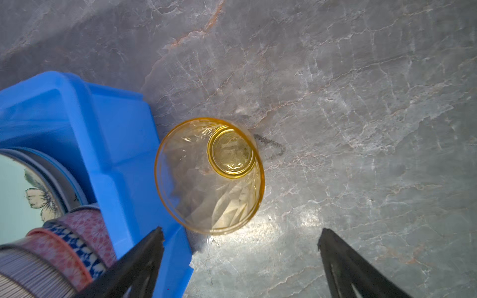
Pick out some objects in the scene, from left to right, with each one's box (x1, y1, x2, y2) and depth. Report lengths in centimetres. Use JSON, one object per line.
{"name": "blue plastic bin", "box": [0, 72, 193, 298], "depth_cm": 13.9}
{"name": "patterned bowl", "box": [0, 229, 93, 291], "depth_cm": 13.8}
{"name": "patterned bowl", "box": [43, 209, 117, 268], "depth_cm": 16.1}
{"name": "patterned bowl", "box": [44, 224, 107, 279], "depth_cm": 14.4}

